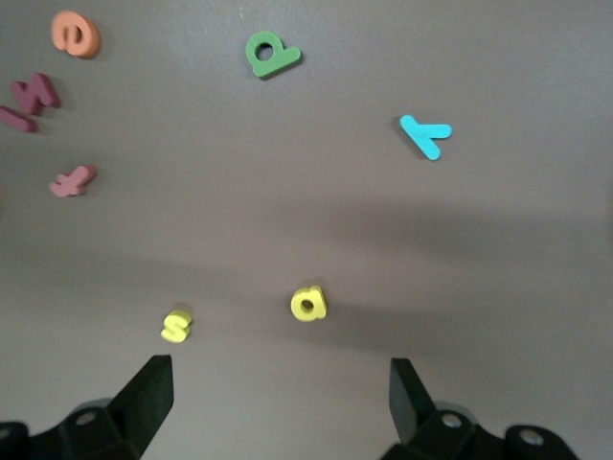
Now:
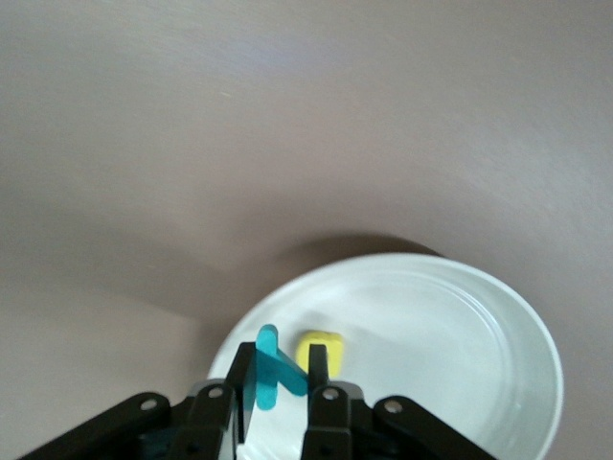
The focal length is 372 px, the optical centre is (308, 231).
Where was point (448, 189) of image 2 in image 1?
out of view
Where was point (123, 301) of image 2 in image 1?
[562, 156]
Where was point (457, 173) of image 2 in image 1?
out of view
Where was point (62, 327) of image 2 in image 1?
[510, 193]
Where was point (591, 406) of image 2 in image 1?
out of view
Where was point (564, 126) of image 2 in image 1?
out of view
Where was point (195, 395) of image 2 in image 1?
on the gripper
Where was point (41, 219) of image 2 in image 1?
[496, 100]
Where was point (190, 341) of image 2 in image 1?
out of view
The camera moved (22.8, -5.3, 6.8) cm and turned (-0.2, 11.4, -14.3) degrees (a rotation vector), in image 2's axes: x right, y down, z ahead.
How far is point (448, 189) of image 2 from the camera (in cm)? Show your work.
In image 1: out of view, so can't triangulate
Estimated depth ≈ 19.5 cm
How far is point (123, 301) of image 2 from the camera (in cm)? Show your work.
In image 1: (562, 156)
Lens distortion: small
With the camera's turn undone = (562, 156) rotated by (0.2, -11.4, 14.3) degrees = (475, 212)
Parallax in x = 475 − 123 = 352 px
Pixels from centre = 475 − 308 = 167 px
Depth = (focal length × move right − pixels from centre × move ahead) / parallax = (372 × 22.8 − 167 × 6.8) / 352 = (8481.6 − 1135.6) / 352 = 7346 / 352 = 20.9 cm
